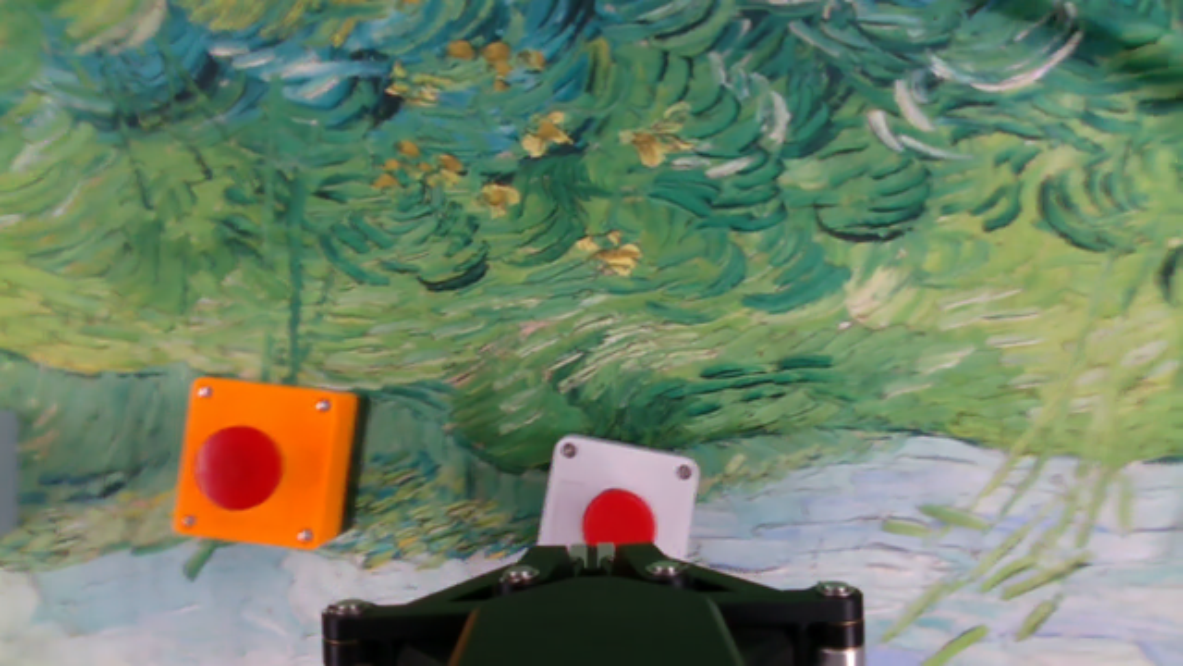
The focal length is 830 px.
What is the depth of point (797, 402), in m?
0.477
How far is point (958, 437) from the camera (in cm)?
47.7
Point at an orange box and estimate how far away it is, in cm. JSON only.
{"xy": [268, 433], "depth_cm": 40.5}
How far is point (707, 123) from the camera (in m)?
0.493
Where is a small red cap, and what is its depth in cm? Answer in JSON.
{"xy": [618, 517], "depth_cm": 37.4}
